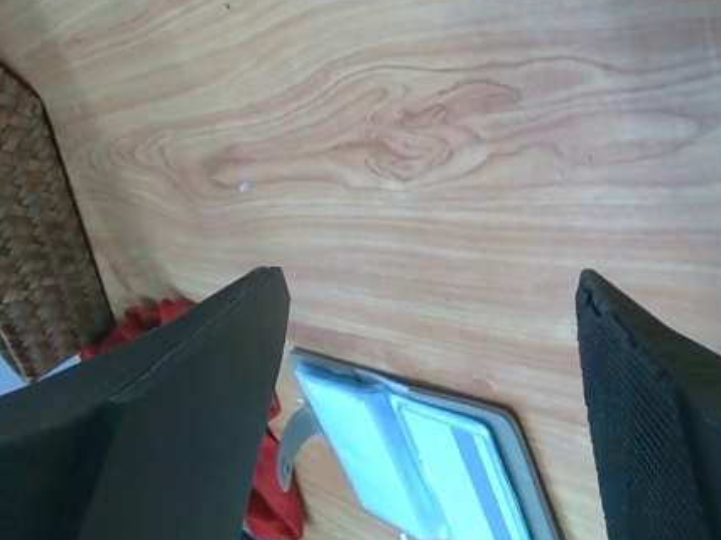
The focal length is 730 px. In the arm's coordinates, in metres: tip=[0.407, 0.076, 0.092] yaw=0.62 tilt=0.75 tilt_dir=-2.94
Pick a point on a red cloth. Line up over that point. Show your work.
Red cloth: pixel (277, 505)
Spot straight below the gripper: (601, 150)
Error right in the picture ≈ -0.208 m
Error up in the picture ≈ -0.365 m
Picture right, in the arm's axes = (cos(yaw), sin(yaw)) = (cos(0.62), sin(0.62)) = (0.814, 0.581)
Picture up, in the arm's axes = (-sin(yaw), cos(yaw)) = (-0.581, 0.814)
Move = error right · picture right + error up · picture up = -0.208 · (0.814, 0.581) + (-0.365) · (-0.581, 0.814) = (0.043, -0.418) m
Goal = tip + move = (0.407, 0.076) + (0.043, -0.418) = (0.450, -0.342) m
Length of the move = √(0.043² + (-0.418)²) = 0.420 m
Lined up before moving (within 0.02 m)? 0.420 ≥ 0.02, so no
